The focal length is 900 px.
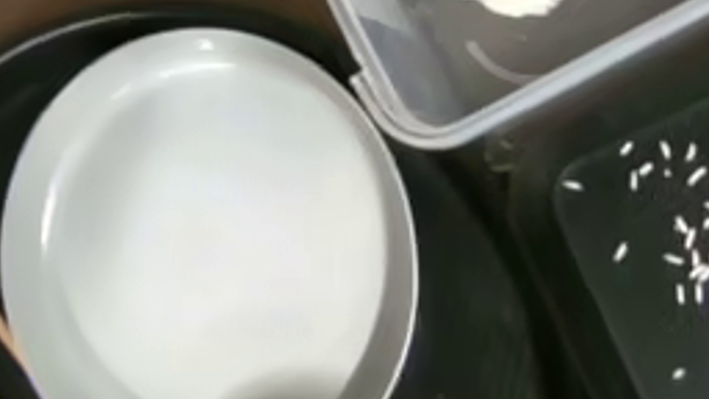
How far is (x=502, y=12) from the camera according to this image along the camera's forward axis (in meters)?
0.307

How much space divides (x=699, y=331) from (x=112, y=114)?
0.246 meters

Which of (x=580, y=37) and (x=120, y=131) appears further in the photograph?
(x=120, y=131)

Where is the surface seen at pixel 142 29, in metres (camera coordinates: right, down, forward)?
(-0.087, -0.069, 0.371)

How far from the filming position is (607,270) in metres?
0.322

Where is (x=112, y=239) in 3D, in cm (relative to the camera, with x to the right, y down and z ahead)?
(-10.5, 1.8, 38.5)

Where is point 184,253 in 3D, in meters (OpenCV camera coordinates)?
(-0.072, 0.023, 0.373)

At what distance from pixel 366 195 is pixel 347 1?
0.104m

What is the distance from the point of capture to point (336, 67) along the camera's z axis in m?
0.342

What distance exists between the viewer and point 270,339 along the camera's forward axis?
360 millimetres

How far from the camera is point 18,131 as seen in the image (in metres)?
0.402

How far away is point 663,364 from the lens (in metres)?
0.315

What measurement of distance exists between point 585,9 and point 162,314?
20.4cm

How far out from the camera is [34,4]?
40.5 cm

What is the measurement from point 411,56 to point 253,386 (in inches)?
6.02

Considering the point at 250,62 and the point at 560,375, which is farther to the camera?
the point at 250,62

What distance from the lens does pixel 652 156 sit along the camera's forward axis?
319 mm

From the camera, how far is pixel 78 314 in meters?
0.389

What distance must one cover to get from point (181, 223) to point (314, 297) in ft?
0.218

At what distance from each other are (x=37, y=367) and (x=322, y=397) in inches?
5.04
